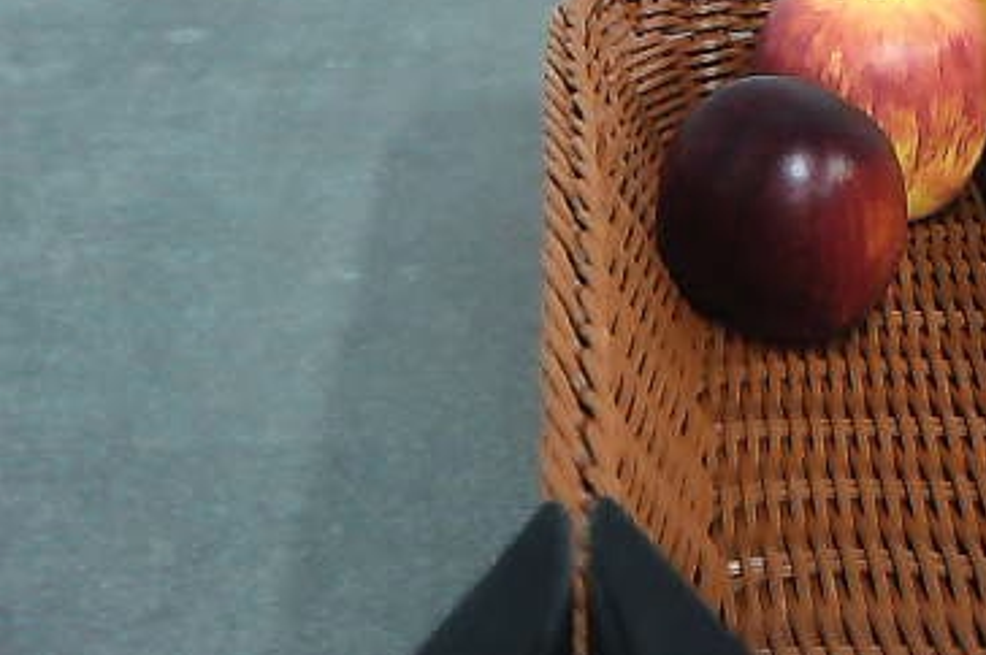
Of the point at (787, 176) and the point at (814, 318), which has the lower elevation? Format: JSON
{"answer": "point at (814, 318)"}
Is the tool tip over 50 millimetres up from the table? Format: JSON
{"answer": true}
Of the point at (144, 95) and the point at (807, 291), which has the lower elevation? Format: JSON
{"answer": "point at (144, 95)"}
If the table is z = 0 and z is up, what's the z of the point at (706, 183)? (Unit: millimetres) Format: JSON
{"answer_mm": 55}
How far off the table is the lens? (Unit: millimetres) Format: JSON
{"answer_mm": 208}
